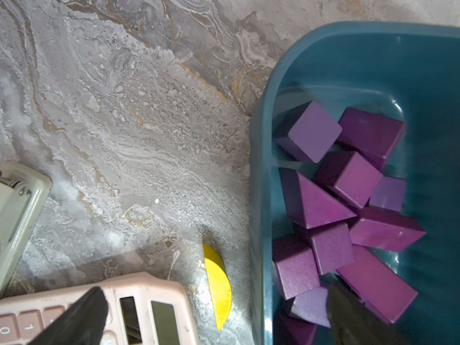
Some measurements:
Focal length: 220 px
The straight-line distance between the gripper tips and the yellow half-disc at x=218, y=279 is 6.5 centimetres.
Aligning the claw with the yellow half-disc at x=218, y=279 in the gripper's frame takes 0.1 centimetres to the right and 4.8 centimetres down.
